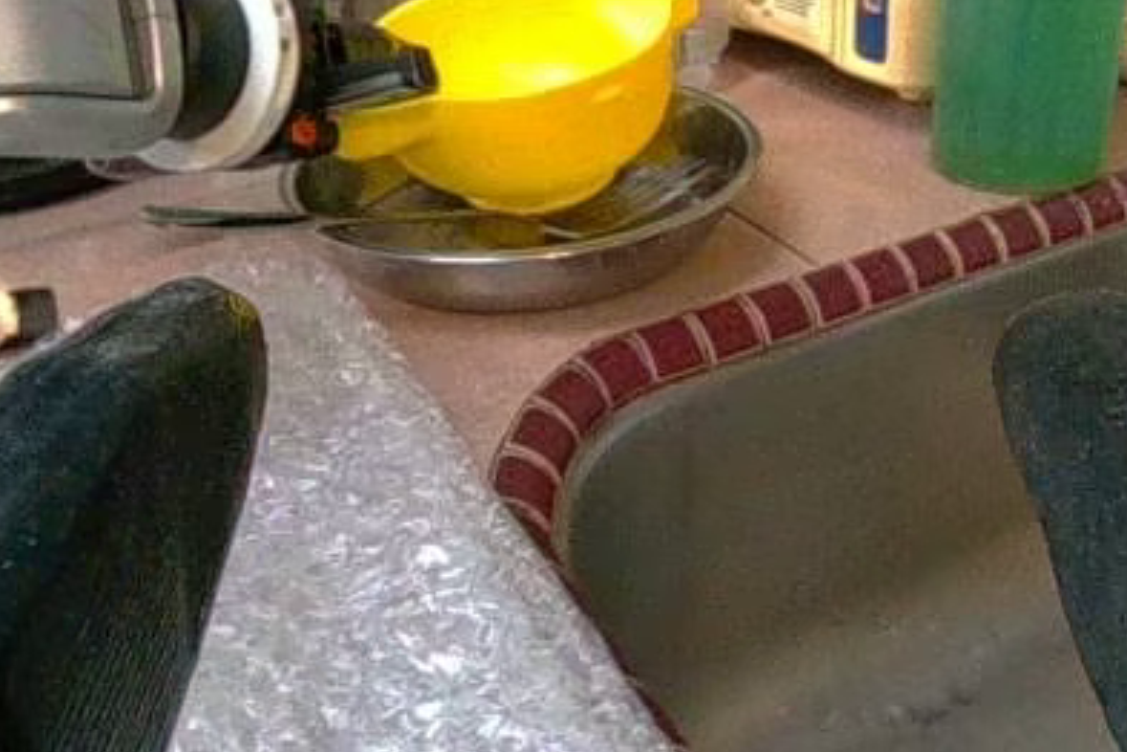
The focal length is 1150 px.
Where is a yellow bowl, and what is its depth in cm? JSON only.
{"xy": [554, 55], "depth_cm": 41.7}
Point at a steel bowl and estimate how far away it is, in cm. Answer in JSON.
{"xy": [460, 265], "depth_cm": 33.5}
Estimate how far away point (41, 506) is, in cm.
6.4
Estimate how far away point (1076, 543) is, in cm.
8.8
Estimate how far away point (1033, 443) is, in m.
0.096
